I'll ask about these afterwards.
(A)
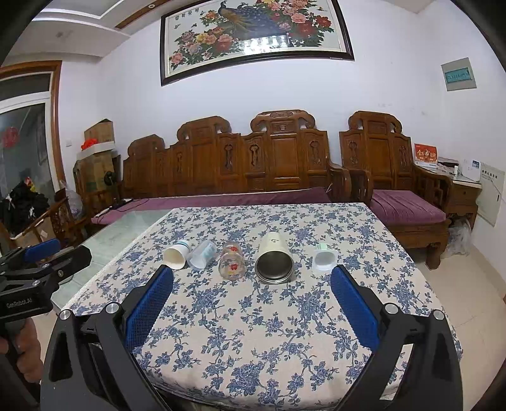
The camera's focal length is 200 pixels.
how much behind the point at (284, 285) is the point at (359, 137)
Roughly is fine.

89 cm

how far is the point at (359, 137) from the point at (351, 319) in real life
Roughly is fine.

164 cm

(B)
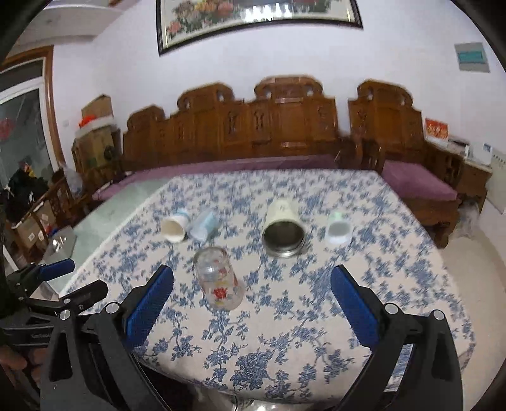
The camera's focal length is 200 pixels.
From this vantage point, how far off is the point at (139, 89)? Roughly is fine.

146 cm

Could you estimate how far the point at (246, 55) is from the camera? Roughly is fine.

118 cm

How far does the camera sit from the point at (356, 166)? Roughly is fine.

82 cm

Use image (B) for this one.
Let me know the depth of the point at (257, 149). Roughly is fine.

145 cm

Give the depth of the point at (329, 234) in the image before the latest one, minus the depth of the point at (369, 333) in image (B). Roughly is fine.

56 cm

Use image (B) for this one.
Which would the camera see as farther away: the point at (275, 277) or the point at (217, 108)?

the point at (217, 108)

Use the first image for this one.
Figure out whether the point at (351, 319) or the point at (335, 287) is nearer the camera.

the point at (351, 319)

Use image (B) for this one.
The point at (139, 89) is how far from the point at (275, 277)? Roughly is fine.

216 cm

